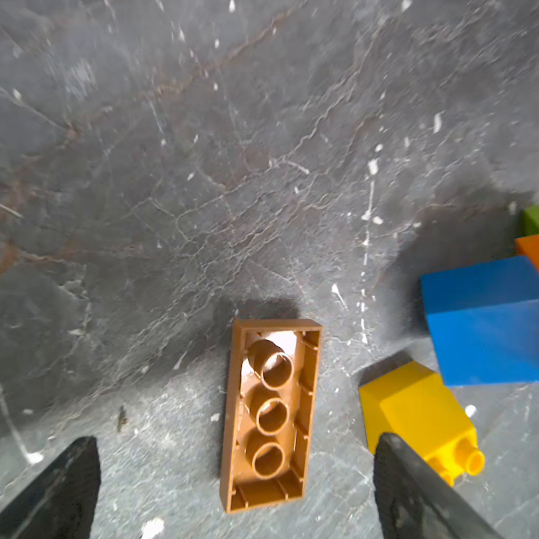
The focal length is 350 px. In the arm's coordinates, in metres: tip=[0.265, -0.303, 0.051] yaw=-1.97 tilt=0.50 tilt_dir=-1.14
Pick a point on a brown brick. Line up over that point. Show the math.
Brown brick: pixel (270, 415)
Going straight down, the gripper lands at: (202, 401)
Offset right in the picture ≈ 0.023 m
Offset up in the picture ≈ -0.006 m
Picture right, in the arm's axes = (cos(yaw), sin(yaw)) = (cos(-1.97), sin(-1.97)) = (-0.389, -0.921)
Picture up, in the arm's axes = (-sin(yaw), cos(yaw)) = (0.921, -0.389)
Move = offset right · picture right + offset up · picture up = 0.023 · (-0.389, -0.921) + (-0.006) · (0.921, -0.389) = (-0.014, -0.019) m
Goal = tip + move = (0.265, -0.303) + (-0.014, -0.019) = (0.251, -0.322) m
Length of the move = √((-0.014)² + (-0.019)²) = 0.024 m
Already lined up (within 0.02 m)? 0.024 ≥ 0.02, so no
